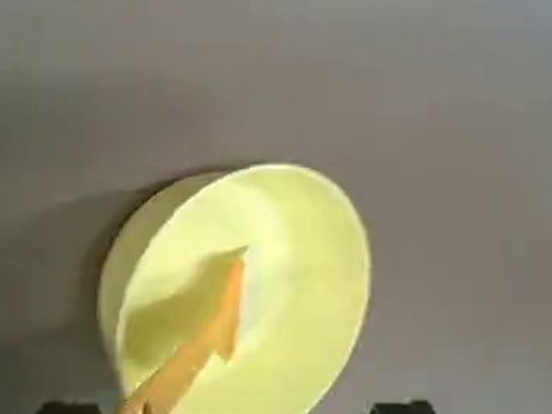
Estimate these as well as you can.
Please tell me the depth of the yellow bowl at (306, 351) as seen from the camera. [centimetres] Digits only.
28.1
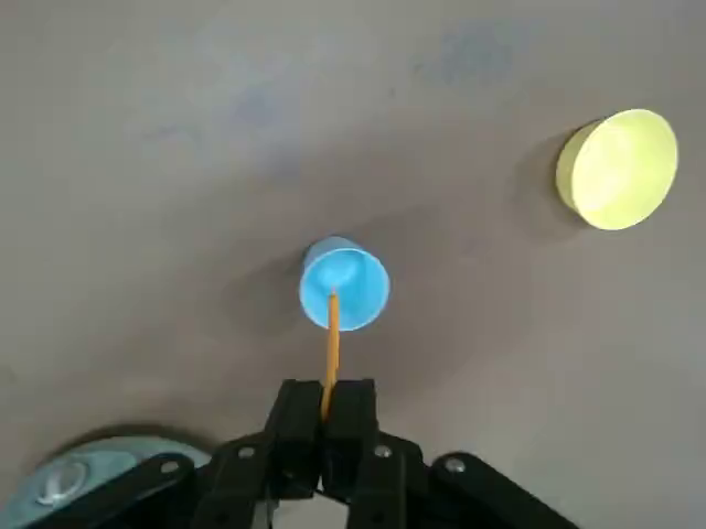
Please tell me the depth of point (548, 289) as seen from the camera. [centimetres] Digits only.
50.5
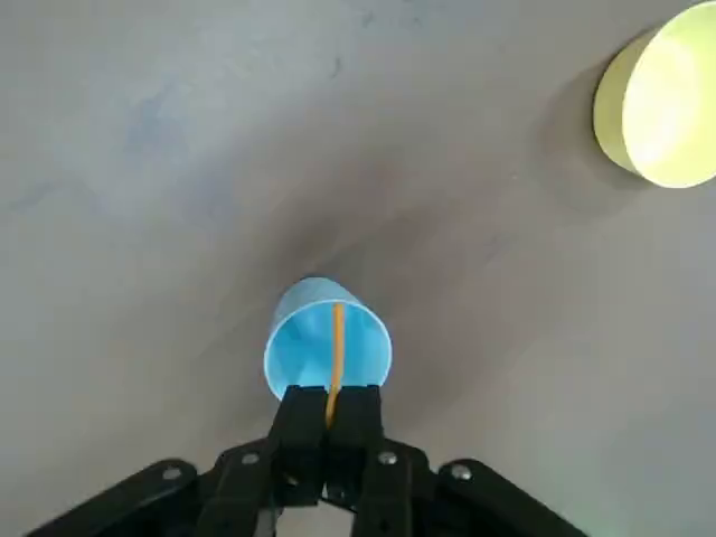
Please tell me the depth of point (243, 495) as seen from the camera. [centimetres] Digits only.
8.7
